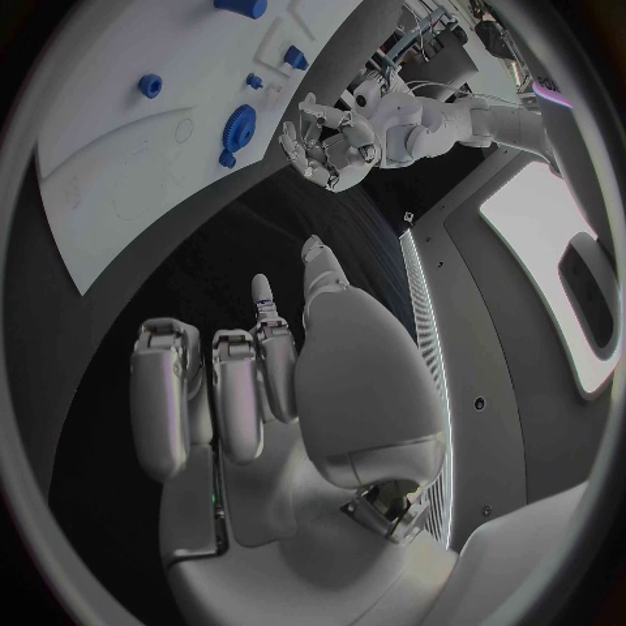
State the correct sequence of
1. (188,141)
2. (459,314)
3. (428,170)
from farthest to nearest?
(428,170)
(459,314)
(188,141)

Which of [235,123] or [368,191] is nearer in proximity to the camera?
[235,123]

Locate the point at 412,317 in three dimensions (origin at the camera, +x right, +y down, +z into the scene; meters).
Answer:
(1.341, 0.053, 2.030)

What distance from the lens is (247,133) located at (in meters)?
0.195

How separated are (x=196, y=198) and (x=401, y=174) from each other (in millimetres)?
2865

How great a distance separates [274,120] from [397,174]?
8.815 feet

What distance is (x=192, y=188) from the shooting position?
0.191 m

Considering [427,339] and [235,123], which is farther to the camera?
[427,339]

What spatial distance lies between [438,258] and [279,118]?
2476mm

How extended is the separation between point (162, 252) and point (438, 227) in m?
2.979

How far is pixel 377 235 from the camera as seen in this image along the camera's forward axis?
1890 millimetres

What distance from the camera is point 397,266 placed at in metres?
2.108

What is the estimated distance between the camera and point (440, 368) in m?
1.487

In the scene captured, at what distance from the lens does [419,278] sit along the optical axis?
218.4 centimetres

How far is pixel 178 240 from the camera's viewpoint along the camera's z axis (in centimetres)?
24.2

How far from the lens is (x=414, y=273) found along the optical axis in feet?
7.554

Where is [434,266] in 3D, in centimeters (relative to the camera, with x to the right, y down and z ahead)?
(169.7, -49.2, 197.2)

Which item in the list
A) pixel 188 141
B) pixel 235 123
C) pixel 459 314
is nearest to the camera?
pixel 188 141

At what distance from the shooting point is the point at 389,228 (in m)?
2.507

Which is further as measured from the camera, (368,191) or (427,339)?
(368,191)

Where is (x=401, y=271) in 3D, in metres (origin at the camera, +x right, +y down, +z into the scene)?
(1.259, -0.442, 2.175)

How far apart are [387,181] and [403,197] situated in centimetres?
35.2

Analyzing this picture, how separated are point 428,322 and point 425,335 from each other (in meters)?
0.142
